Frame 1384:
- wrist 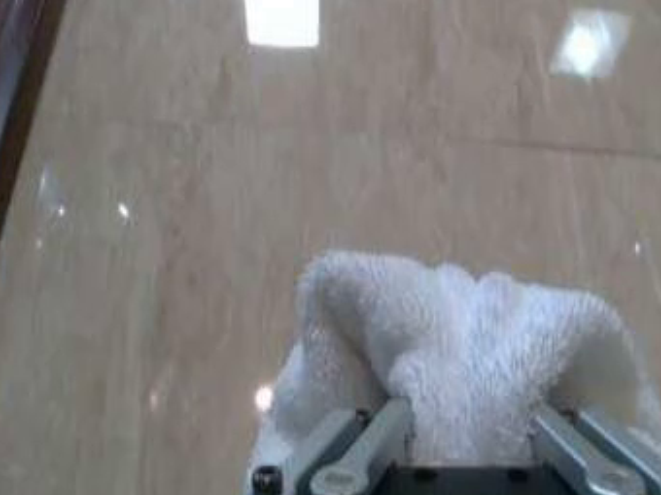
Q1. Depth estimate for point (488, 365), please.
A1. 17.3 cm

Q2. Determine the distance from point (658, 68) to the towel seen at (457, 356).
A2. 33.5 cm

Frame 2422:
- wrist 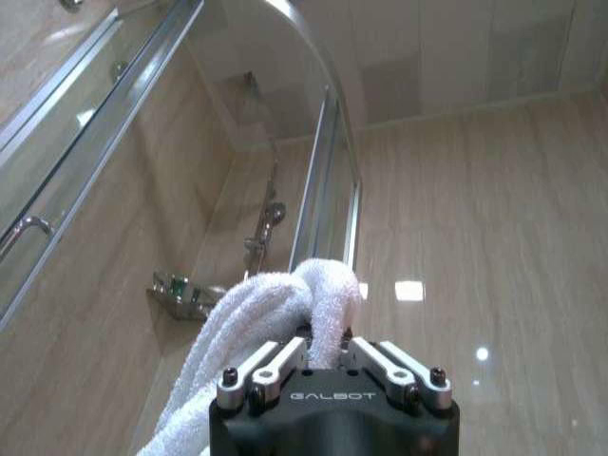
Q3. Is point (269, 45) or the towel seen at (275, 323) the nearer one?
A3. The towel seen at (275, 323)

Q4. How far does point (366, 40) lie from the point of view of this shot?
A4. 147.0 cm

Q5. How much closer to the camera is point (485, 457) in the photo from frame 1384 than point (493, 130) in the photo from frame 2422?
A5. 130.8 cm

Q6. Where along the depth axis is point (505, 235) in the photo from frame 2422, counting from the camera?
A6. 120.2 cm

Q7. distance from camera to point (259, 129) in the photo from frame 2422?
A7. 186.3 cm

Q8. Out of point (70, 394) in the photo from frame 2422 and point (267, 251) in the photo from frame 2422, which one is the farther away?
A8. Point (267, 251) in the photo from frame 2422

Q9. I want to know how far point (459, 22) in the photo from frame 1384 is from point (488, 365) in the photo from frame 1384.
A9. 30.4 cm

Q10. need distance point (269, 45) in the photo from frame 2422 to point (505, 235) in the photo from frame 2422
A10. 125.6 cm

